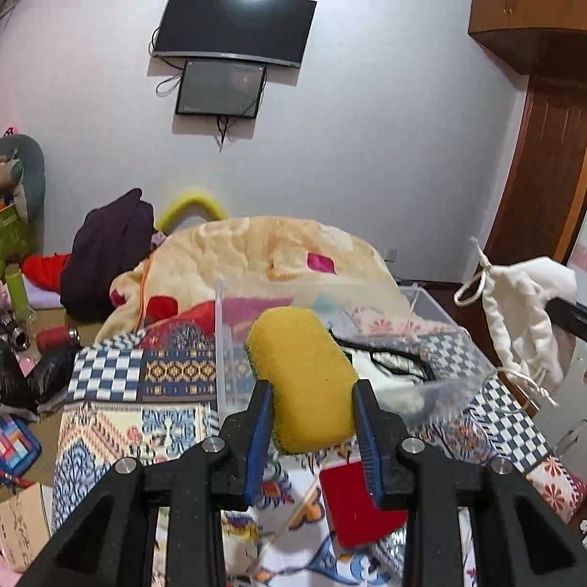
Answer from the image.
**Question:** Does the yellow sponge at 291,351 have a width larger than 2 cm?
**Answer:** yes

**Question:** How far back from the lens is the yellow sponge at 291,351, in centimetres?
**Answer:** 12.1 cm, roughly.

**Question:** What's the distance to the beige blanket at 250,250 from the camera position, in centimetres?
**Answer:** The depth is 79.1 cm.

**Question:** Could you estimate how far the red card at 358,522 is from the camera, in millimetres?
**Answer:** Somewhere near 168 mm.

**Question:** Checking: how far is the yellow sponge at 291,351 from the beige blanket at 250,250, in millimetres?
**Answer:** That's roughly 716 mm.

